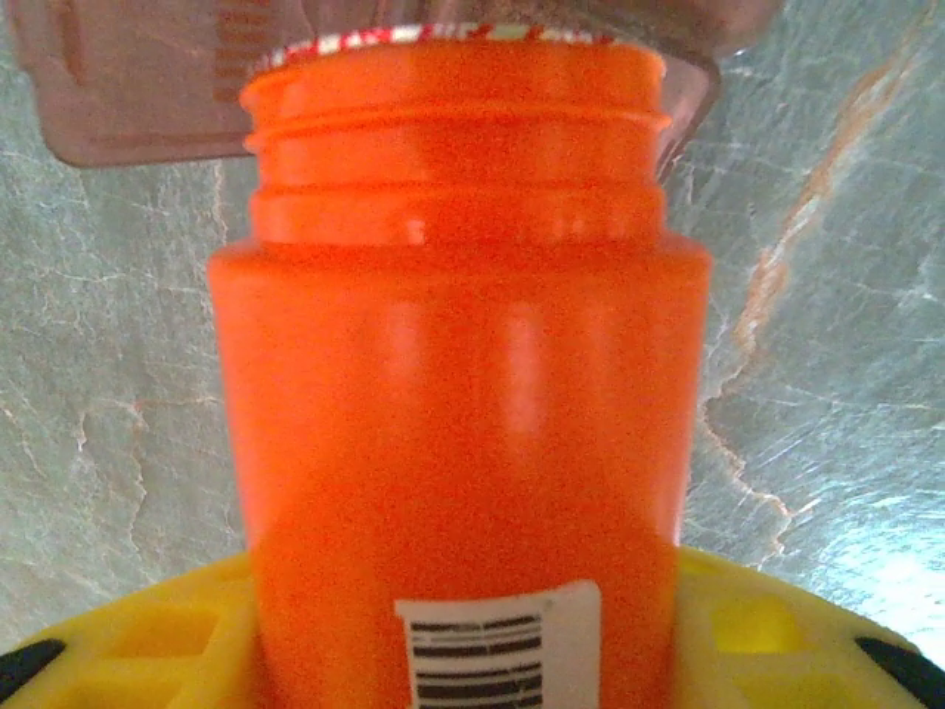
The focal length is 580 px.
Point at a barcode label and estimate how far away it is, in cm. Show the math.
Position in the image: (520, 650)
Opposite edges: (406, 644), (600, 644)
Size in the image = 600 - 406 = 194 px
Real size: about 2.0 cm
Depth = focal length * real size / size in the image = 580 * 2.0 / 194 = 6.0 cm
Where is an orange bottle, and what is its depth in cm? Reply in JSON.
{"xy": [461, 302], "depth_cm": 4.7}
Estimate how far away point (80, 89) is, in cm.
10.7
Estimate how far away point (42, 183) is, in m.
0.13
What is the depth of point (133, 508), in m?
0.22
